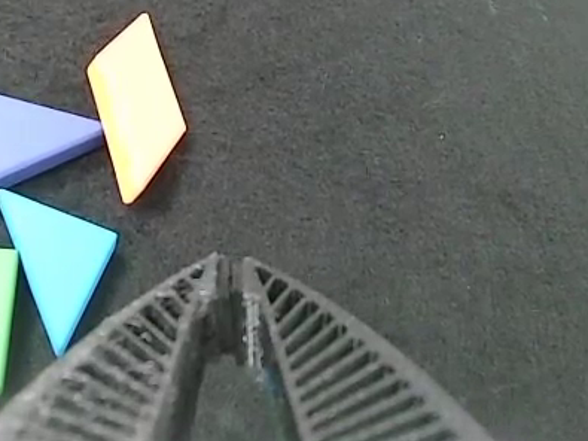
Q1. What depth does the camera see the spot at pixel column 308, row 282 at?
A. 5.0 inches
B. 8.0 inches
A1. B

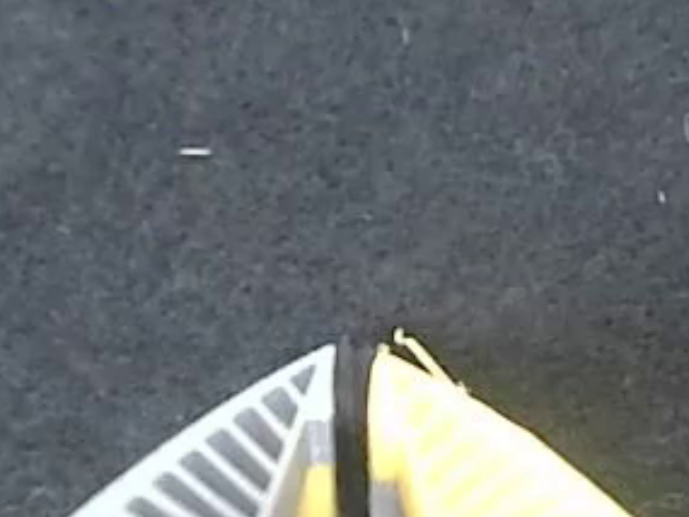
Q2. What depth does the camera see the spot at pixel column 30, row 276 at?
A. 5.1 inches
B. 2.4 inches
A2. A

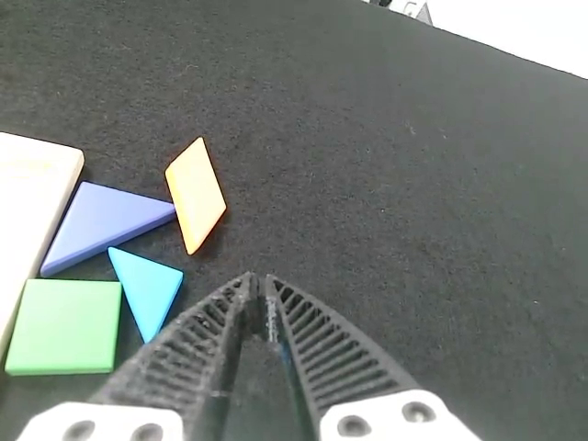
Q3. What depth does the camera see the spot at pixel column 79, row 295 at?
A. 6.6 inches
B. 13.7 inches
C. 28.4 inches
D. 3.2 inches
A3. A

